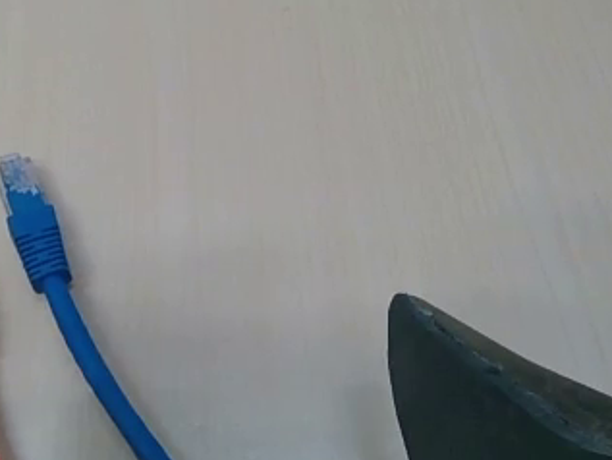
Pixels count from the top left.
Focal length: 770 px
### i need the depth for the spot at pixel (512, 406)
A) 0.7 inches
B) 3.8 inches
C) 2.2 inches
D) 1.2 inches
B

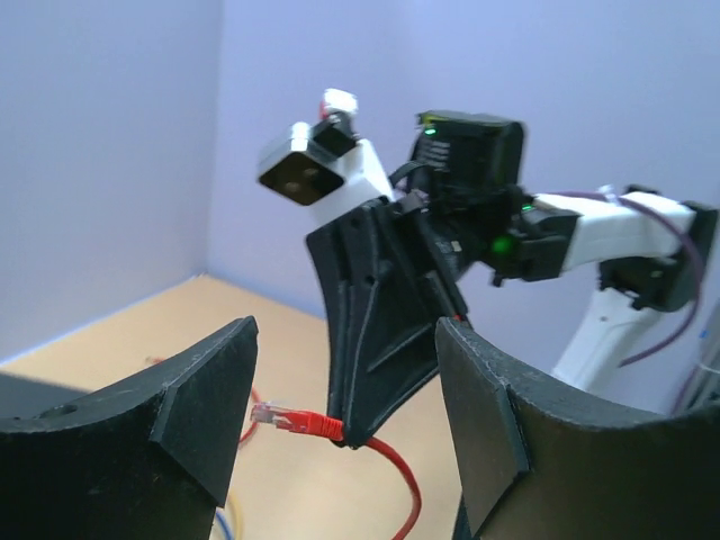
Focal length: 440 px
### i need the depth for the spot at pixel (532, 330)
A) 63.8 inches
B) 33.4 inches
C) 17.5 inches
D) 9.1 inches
B

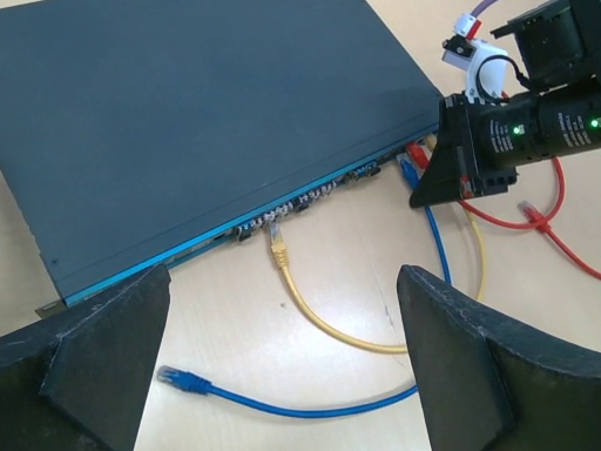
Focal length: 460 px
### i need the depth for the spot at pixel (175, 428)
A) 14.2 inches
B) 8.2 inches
A

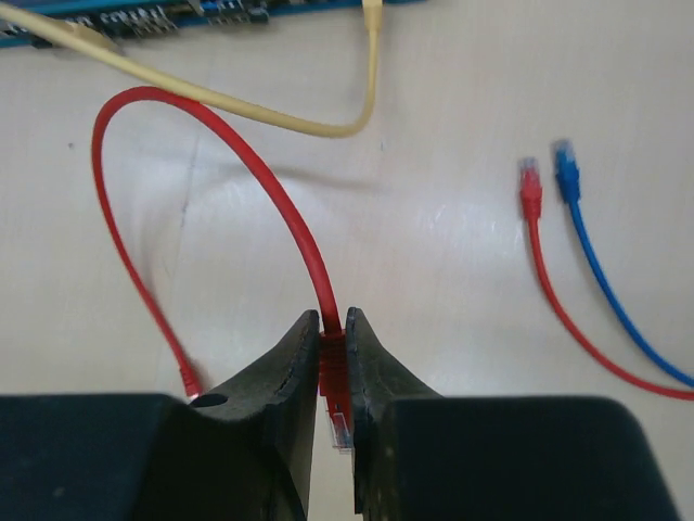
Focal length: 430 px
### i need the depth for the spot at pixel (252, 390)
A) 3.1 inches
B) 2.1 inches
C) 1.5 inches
A

